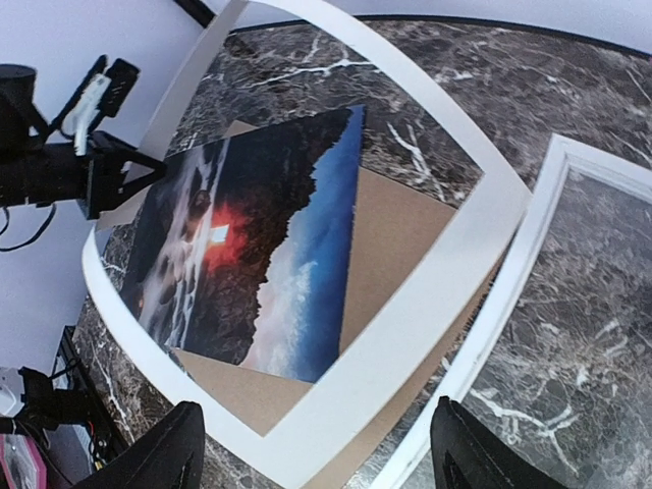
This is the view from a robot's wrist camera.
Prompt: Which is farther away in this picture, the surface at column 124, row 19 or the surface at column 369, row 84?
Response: surface at column 124, row 19

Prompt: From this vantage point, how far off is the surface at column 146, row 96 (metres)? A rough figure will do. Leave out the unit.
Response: 0.60

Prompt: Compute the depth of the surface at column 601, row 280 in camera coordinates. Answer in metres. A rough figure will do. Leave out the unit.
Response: 0.21

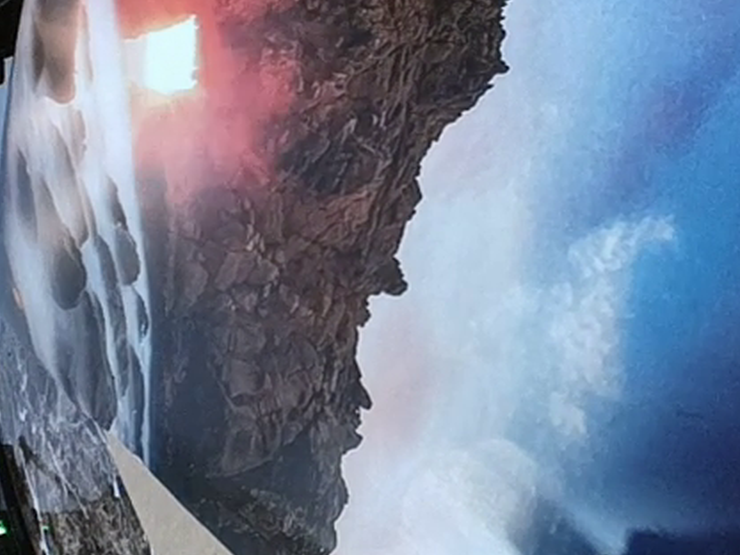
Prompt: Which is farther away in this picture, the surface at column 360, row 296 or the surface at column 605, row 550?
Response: surface at column 360, row 296

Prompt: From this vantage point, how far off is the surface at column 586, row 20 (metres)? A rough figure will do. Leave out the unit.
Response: 0.11

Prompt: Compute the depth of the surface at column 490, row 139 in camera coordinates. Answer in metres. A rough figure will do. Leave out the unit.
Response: 0.12

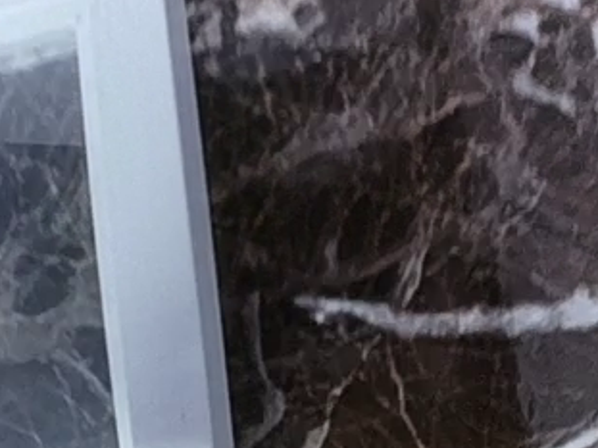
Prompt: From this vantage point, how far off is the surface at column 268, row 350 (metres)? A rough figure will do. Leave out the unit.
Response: 0.12

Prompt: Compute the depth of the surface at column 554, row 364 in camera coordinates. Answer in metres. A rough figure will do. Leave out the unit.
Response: 0.12

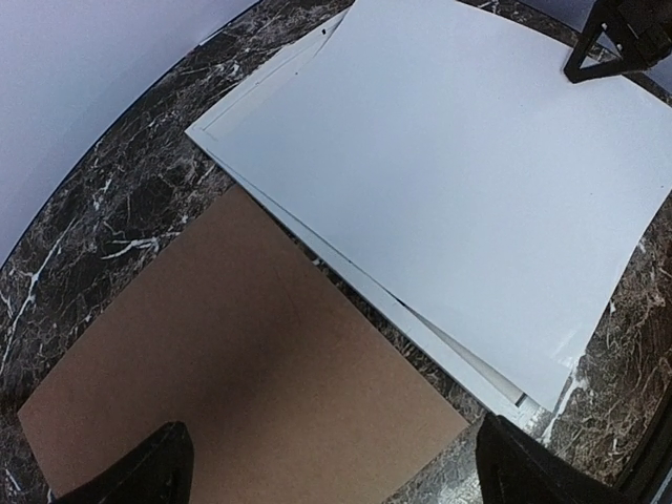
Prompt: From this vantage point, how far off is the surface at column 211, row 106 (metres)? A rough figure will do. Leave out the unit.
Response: 0.39

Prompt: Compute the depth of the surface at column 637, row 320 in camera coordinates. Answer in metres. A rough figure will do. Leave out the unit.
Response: 0.24

